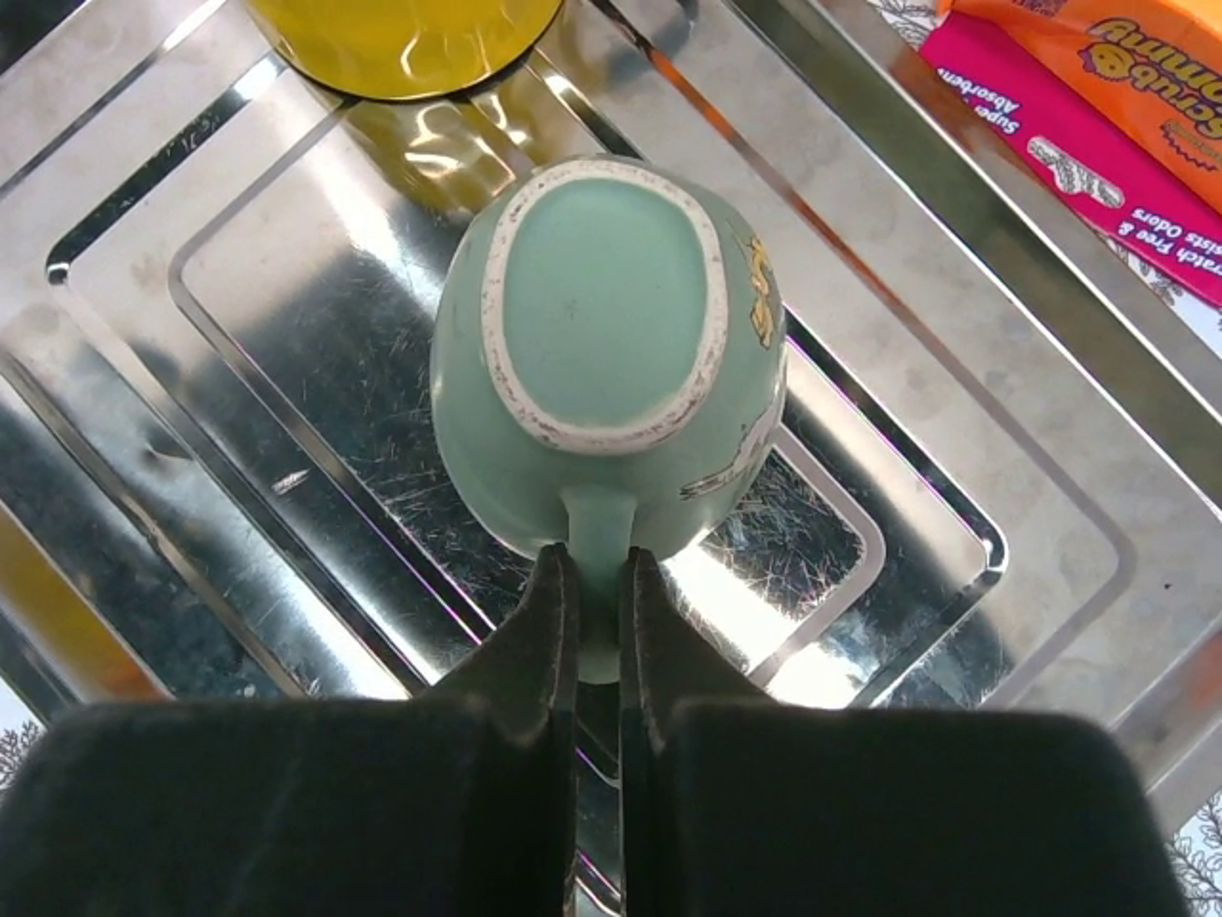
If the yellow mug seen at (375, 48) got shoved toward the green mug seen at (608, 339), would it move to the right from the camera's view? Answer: yes
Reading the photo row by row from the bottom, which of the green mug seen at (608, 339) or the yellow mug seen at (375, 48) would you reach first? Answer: the green mug
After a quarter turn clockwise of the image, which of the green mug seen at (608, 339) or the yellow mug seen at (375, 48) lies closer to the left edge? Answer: the green mug
